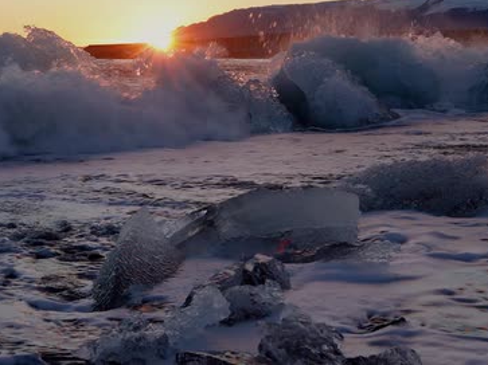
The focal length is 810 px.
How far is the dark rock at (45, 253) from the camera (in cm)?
361.3
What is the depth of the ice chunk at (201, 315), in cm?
246.3
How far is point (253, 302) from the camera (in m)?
2.60
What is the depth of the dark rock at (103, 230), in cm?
409.6
